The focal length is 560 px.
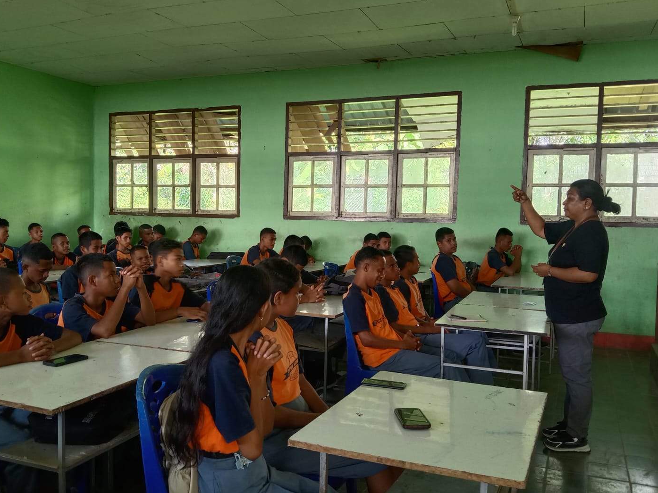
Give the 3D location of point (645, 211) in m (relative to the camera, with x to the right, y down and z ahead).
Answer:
(3.40, -0.38, 6.16)

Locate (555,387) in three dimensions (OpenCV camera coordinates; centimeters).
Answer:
(183, 114, 460)

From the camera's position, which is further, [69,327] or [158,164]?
[158,164]

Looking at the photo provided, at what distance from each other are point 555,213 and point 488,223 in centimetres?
74

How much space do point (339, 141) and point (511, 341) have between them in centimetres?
416

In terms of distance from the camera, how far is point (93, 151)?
869 cm

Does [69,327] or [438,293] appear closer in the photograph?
[69,327]

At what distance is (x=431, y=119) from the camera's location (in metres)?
6.93

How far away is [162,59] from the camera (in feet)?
23.2

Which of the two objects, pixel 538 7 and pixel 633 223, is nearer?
pixel 538 7

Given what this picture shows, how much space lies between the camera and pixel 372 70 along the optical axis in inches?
281

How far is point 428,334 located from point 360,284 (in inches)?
41.0

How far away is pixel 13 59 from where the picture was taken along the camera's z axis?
7.12 meters

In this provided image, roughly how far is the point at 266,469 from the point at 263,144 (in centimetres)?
638

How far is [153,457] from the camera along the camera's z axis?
5.30ft

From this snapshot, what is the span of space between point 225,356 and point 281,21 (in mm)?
4800

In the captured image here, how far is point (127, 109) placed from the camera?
333 inches

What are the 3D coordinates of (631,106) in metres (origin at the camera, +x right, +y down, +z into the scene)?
(3.24, -1.51, 6.12)

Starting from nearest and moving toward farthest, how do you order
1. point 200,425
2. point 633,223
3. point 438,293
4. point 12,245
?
point 200,425
point 438,293
point 633,223
point 12,245

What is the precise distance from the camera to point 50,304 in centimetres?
314

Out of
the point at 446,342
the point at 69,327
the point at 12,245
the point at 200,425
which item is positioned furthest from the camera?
the point at 12,245

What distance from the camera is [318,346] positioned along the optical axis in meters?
3.93

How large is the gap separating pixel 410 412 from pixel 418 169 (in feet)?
18.0
